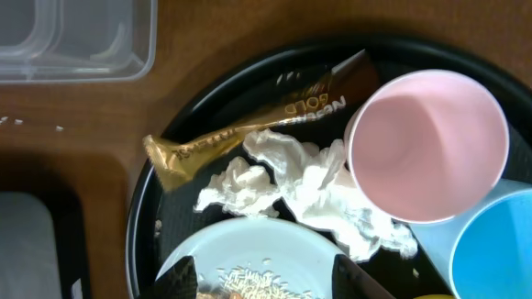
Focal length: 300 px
A curtain drawn sideways across the camera's view hides the gold foil wrapper at (x=248, y=128) sooner than the pink cup at (x=428, y=147). Was it drawn from the left or right? Answer: Left
If the gold foil wrapper at (x=248, y=128) were shoved sideways into the pink cup at (x=428, y=147), which side of the gold foil wrapper at (x=248, y=128) would take the hit, right or left, as the camera sees it? Answer: Right
